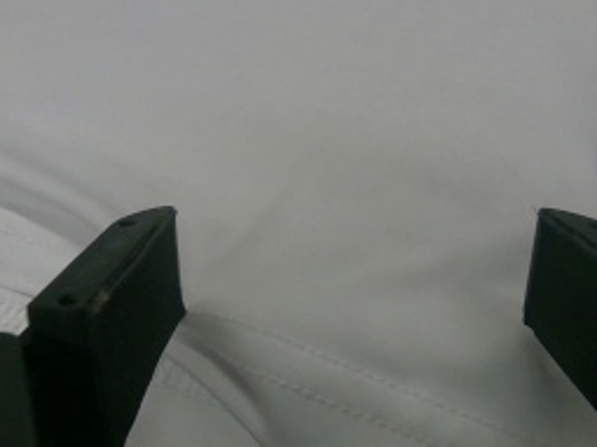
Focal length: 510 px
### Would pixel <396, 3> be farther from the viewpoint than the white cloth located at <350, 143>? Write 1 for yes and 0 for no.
1

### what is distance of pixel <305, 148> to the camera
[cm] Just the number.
14.2

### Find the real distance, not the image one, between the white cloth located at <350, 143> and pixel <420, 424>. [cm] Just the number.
7.4

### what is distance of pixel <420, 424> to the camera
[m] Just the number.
0.106

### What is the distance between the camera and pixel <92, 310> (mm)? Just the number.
65

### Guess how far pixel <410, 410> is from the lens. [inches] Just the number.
4.2

